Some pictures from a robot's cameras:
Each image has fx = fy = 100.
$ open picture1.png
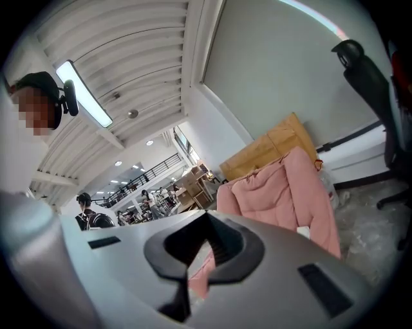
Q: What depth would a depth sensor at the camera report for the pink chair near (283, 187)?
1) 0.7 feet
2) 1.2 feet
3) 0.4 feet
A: 2
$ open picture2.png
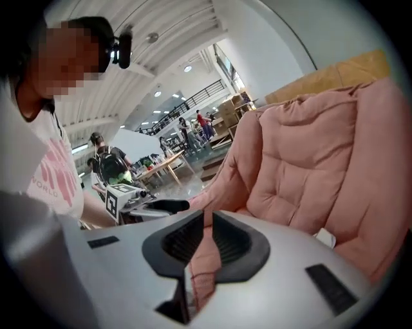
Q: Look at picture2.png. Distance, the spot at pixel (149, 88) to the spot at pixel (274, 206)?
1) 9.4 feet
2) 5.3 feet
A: 1
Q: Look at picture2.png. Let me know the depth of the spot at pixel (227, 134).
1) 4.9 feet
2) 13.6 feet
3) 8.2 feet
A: 3
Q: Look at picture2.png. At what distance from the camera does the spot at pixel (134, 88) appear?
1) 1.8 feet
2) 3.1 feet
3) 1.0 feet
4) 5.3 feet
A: 4
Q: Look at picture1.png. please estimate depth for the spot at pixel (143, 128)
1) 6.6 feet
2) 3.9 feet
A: 1
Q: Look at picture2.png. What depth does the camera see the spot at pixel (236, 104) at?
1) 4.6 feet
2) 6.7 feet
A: 2
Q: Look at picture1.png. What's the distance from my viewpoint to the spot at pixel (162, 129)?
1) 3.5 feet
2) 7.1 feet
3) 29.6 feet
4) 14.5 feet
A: 2
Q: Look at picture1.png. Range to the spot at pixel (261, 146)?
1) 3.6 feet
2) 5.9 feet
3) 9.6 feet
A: 1
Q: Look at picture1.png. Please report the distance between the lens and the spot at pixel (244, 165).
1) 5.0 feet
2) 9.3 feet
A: 1
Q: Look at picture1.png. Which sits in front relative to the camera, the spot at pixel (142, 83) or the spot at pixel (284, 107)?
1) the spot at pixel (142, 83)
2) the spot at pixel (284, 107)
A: 2
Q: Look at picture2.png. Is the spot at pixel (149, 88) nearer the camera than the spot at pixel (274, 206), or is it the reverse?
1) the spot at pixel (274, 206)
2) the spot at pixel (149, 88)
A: 1
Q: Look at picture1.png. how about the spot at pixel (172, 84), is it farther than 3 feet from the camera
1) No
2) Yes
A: 2
